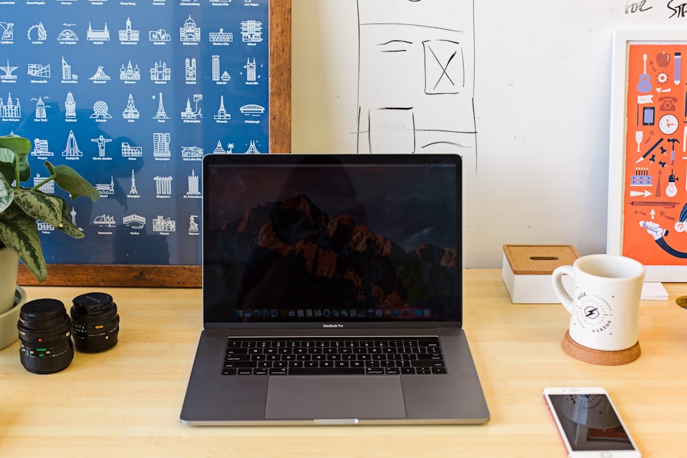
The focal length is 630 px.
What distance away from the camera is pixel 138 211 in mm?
1145

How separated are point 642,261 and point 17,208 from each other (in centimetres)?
106

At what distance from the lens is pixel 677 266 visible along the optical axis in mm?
1154

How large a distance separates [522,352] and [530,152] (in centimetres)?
42

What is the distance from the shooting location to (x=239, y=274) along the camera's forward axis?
0.97 metres

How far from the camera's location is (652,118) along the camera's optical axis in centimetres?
114

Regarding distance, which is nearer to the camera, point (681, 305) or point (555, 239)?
point (681, 305)

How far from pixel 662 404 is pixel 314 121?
2.37 ft

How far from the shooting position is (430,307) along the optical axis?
0.97 m

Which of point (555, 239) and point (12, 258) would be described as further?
point (555, 239)

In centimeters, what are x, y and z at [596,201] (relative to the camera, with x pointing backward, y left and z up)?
(-121, -49, 5)

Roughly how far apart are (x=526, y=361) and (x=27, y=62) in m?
0.96

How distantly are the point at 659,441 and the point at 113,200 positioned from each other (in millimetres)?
931

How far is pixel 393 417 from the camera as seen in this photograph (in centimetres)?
76

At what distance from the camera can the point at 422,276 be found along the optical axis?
974mm

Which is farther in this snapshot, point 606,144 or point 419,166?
point 606,144

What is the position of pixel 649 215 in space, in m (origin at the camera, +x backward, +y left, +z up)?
(-1.16, -0.56, 0.02)

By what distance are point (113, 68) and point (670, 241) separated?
1.05 metres

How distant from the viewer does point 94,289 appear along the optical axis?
1148 millimetres

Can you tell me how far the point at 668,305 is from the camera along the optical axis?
42.3 inches

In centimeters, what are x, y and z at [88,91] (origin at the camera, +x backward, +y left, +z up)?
(-110, 44, 24)
